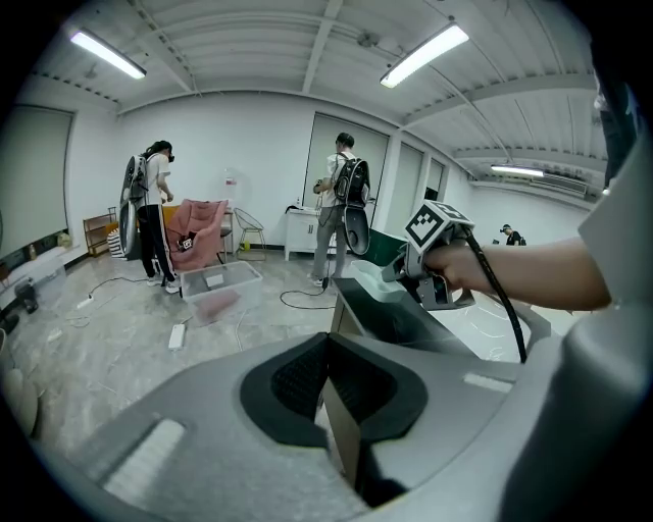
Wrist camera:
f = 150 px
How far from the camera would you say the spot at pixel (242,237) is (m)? About 2.32 m
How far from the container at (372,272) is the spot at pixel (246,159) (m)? About 2.74 m
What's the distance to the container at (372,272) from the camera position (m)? About 0.32 m
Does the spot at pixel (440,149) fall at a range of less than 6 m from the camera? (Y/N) Y
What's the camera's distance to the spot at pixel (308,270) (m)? About 2.13 m
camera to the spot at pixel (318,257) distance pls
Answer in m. About 1.71 m
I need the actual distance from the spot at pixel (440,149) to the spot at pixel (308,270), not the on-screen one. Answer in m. About 3.88 m
